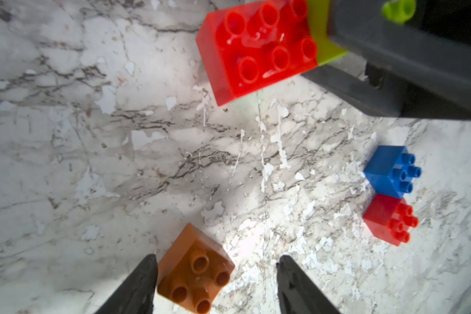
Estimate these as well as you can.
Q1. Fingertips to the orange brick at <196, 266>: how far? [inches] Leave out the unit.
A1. 0.4

